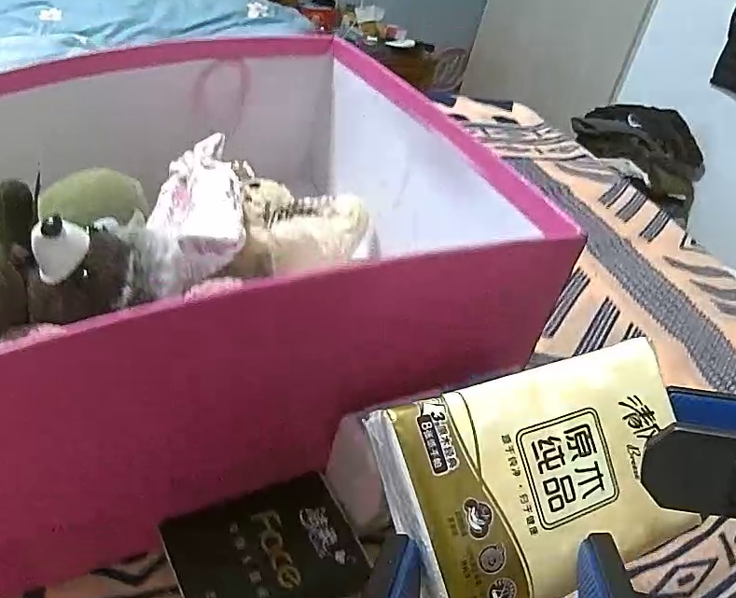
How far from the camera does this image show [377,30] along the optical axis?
2.11m

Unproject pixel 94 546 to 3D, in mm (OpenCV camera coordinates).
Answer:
(-98, 77, 169)

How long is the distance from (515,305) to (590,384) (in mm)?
76

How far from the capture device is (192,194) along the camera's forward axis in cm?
27.4

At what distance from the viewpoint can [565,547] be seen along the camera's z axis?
0.366 feet

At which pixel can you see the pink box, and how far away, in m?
(144,428), 0.150 m

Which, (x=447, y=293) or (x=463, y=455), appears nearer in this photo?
(x=463, y=455)

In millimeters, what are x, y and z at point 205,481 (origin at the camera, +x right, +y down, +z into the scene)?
(-56, 57, 178)

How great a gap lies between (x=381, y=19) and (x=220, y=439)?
7.864 ft

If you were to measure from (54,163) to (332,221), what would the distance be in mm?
181

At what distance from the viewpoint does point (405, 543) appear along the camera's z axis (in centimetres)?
11.0

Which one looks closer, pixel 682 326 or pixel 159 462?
pixel 159 462

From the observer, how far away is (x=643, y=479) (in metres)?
0.11

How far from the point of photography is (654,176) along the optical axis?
1471 millimetres

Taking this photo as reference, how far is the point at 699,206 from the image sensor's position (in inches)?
60.26

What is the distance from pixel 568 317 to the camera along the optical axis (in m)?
0.34

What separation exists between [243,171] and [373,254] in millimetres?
91

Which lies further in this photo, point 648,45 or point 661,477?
point 648,45
